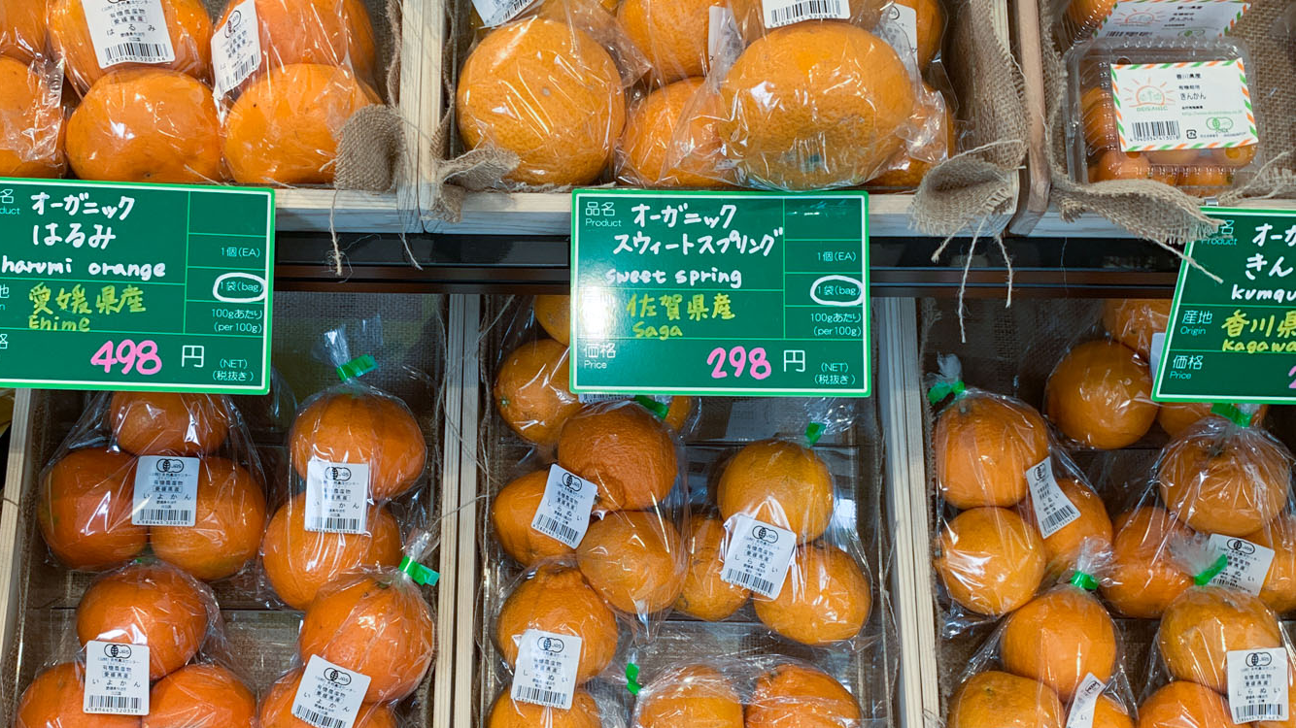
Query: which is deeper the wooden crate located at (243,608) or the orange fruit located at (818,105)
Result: The wooden crate.
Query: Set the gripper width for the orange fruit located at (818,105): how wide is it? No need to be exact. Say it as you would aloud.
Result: Ten centimetres.
